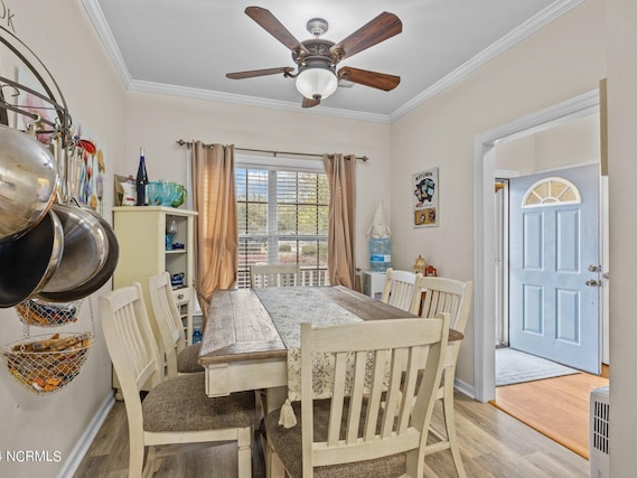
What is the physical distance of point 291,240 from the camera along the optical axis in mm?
3918

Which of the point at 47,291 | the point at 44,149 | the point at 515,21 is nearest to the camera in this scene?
the point at 44,149

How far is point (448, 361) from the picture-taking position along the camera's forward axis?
1.64 meters

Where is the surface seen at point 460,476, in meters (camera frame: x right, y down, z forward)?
(0.68, 1.14, 1.69)

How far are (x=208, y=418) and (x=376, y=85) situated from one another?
2140 millimetres

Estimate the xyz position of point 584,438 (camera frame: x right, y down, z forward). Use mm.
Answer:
(1674, 1253, 2206)

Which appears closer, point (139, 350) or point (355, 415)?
point (355, 415)

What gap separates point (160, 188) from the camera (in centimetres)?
294

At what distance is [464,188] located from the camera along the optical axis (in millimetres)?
2973

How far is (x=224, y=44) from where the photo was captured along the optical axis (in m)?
2.61

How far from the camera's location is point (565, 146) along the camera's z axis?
3625mm

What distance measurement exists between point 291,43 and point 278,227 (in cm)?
217

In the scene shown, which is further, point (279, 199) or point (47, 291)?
point (279, 199)

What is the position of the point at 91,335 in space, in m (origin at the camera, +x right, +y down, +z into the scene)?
(-0.76, 0.32, 1.18)

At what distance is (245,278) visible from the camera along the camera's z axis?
12.2ft

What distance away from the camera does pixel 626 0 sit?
3.21ft

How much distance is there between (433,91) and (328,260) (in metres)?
1.98

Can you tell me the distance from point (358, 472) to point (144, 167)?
286cm

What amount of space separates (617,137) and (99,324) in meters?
2.87

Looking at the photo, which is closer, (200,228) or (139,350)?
(139,350)

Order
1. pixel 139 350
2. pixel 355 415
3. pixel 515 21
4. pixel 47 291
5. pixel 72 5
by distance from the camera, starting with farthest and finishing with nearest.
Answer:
pixel 515 21 > pixel 72 5 > pixel 139 350 > pixel 355 415 > pixel 47 291

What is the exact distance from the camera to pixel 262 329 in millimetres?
1618

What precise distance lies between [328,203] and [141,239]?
1.98 m
